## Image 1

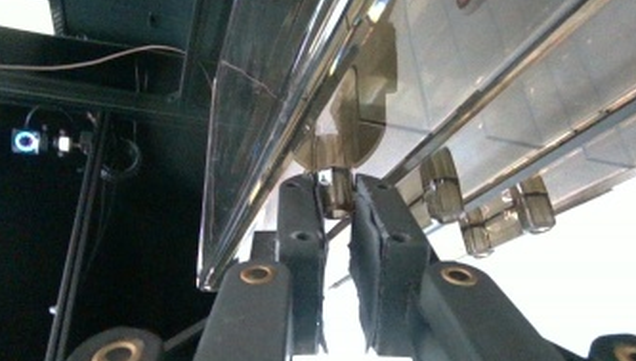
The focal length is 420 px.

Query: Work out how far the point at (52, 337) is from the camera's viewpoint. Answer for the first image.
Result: Roughly 1.0 metres from the viewpoint.
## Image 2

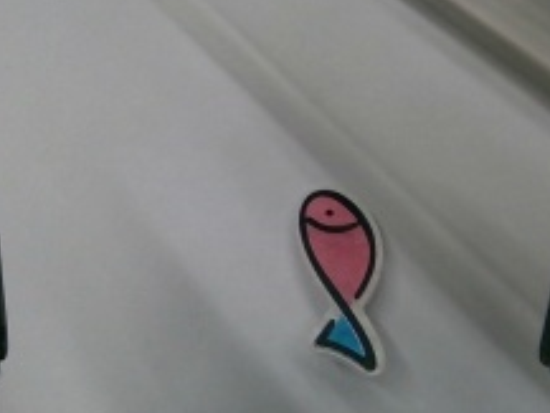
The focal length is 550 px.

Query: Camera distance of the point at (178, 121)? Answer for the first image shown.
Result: Somewhere near 1.3 metres.
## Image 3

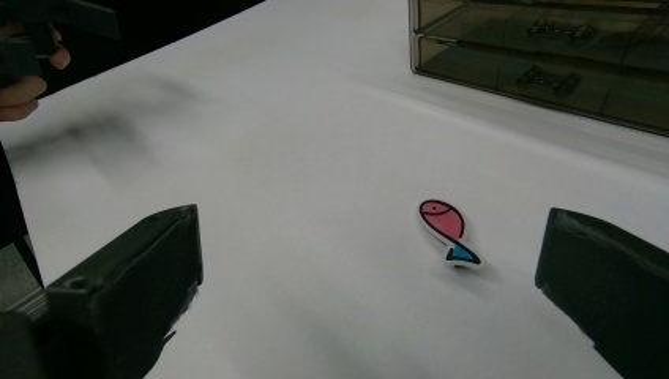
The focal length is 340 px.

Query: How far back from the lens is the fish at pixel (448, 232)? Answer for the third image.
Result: 0.2 metres.
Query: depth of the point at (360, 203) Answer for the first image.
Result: The camera is 0.1 metres from the point at (360, 203).
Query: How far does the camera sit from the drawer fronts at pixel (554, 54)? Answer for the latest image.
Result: The camera is 0.2 metres from the drawer fronts at pixel (554, 54).
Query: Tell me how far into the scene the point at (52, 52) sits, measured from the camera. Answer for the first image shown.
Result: It's roughly 1.2 metres from the lens.
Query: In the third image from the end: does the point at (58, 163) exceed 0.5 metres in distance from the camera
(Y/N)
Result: Y
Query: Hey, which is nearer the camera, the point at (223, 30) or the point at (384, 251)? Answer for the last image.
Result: That's the point at (384, 251).
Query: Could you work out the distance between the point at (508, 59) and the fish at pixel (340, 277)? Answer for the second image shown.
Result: Around 0.1 metres.
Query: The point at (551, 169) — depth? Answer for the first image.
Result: 0.1 metres from the camera.
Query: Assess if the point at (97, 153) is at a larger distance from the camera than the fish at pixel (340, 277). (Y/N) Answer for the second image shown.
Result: Y
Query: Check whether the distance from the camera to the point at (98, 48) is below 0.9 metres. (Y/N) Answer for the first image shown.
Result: N
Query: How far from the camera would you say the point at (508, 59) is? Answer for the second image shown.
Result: Depth: 0.2 metres.
